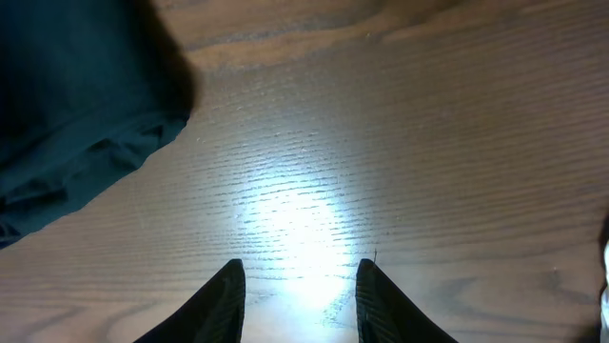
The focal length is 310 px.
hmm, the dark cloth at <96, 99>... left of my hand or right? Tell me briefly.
Left, judging by the image.
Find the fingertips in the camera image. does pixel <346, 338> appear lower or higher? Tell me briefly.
In the camera image, pixel <346, 338> appears lower than the fingertips.
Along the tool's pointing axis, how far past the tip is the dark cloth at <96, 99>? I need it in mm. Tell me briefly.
Approx. 111 mm.
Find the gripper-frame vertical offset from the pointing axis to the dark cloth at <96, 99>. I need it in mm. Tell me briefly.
Jog 33 mm up.
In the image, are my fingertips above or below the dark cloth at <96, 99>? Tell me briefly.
The fingertips appear below the dark cloth at <96, 99> in the image.
